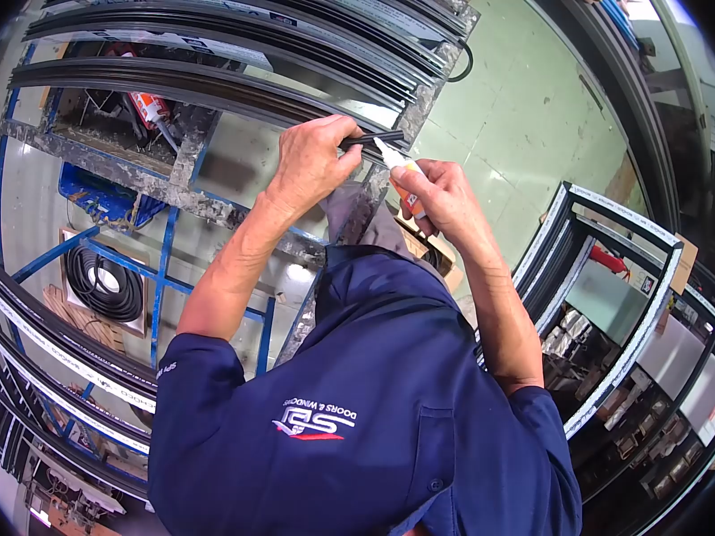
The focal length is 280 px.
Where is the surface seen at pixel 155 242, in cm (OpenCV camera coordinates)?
(-104.2, -13.1, 113.8)

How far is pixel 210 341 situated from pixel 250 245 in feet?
0.426

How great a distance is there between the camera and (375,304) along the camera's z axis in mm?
359

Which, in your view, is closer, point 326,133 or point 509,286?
point 326,133

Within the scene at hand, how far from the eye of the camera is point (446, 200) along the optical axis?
26.7 centimetres

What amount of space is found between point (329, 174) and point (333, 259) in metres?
0.251

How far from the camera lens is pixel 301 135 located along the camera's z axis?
26.1 centimetres

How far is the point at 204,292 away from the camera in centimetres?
29.3

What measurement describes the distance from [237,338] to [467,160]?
65.02 inches

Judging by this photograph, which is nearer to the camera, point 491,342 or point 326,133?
point 326,133

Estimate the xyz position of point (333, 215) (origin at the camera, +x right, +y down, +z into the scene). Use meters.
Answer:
(-0.064, -0.140, 0.729)

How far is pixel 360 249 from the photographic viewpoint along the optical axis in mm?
521

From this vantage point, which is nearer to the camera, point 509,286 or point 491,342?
point 509,286

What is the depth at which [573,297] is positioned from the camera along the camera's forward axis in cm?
179.9

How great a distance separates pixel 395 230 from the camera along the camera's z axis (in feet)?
1.989

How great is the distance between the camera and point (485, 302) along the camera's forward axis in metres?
0.316

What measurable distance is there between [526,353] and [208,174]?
4.645ft

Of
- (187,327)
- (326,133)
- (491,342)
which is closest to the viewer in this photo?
(326,133)

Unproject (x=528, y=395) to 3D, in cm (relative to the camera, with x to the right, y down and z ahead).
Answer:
(21.7, 16.1, 27.2)

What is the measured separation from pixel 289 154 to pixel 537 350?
39.9 cm

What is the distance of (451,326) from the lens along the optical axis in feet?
1.134

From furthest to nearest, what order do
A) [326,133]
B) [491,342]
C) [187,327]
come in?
[491,342] > [187,327] > [326,133]

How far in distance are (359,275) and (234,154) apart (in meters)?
1.007
